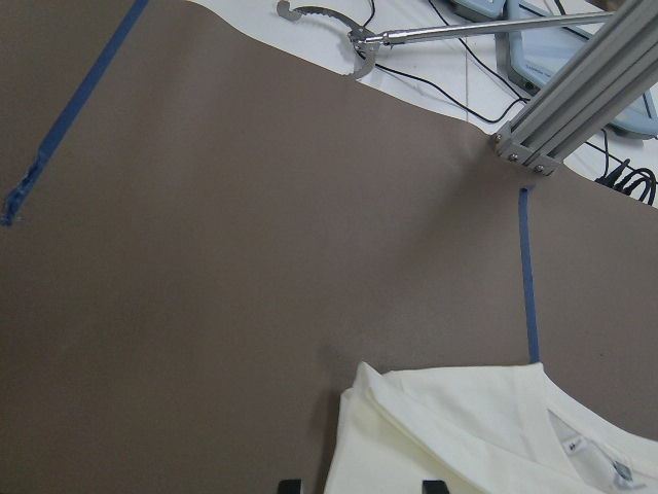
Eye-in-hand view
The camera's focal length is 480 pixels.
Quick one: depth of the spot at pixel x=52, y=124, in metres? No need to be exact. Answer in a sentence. From the viewpoint of this photo, the spot at pixel x=52, y=124 is 0.34 metres away.
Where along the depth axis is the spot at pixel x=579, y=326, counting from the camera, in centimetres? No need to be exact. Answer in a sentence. In this image, the depth of the spot at pixel x=579, y=326 is roughly 42 centimetres.
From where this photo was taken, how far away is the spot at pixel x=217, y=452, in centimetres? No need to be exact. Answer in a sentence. From the viewpoint of this photo, the spot at pixel x=217, y=452 is 28 centimetres away.
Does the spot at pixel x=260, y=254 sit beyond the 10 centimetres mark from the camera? yes
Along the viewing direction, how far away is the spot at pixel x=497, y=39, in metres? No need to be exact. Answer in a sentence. From the viewpoint of this photo, the spot at pixel x=497, y=39 is 0.83 metres away.
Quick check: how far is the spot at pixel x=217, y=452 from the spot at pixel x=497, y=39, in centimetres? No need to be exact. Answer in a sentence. The straight-line distance between the spot at pixel x=217, y=452 and the spot at pixel x=497, y=39 is 81 centimetres.
